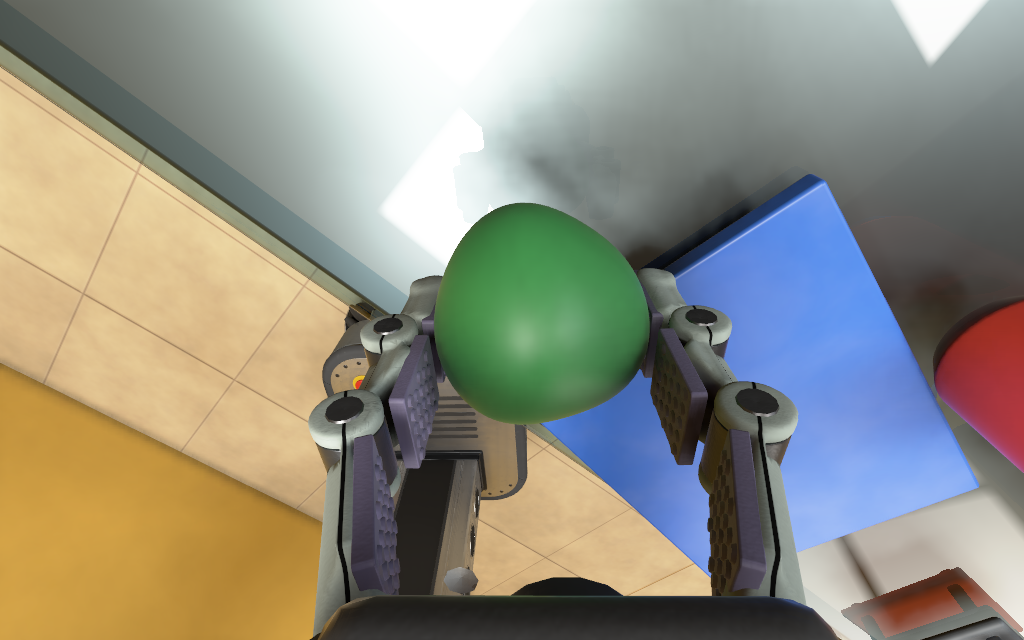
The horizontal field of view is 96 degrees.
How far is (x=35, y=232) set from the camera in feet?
3.48

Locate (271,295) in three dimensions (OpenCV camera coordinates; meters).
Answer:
(-0.588, -0.060, 1.129)

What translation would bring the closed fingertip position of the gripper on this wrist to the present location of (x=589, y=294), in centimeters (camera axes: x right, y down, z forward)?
(0.8, -0.8, -3.9)

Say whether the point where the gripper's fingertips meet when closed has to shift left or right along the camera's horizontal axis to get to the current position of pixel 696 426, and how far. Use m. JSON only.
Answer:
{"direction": "right", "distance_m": 0.031}

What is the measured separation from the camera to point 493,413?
0.369 feet

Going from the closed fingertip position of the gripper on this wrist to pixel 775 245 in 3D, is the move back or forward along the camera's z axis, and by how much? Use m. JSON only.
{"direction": "forward", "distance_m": 0.044}

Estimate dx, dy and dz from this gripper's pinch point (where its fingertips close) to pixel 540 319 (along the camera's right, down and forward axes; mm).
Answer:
(-3, -3, -44)

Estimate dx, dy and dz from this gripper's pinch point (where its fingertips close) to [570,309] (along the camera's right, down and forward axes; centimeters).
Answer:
(0.3, -0.5, -4.2)

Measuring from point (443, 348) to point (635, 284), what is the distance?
0.05m

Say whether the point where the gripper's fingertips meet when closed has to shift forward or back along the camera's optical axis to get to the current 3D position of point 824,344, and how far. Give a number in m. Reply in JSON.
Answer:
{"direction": "forward", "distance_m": 0.068}

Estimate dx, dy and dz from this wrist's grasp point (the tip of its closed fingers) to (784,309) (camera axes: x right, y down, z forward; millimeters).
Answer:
(109, -7, 59)

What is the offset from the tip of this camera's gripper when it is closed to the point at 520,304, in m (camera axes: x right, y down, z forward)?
(-0.007, -0.006, -0.044)

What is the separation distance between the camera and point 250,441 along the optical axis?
55.38 inches

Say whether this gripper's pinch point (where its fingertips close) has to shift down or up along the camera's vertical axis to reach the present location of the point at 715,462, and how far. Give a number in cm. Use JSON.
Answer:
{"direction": "down", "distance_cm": 2.7}

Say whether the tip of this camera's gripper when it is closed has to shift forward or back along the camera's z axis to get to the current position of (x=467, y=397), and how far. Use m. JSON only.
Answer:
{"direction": "back", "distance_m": 0.026}

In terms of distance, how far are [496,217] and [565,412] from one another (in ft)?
0.16

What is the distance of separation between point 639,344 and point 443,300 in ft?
0.16

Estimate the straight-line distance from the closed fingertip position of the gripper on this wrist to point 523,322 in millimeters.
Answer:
45

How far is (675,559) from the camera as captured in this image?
1654 millimetres

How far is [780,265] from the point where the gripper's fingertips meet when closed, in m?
0.12
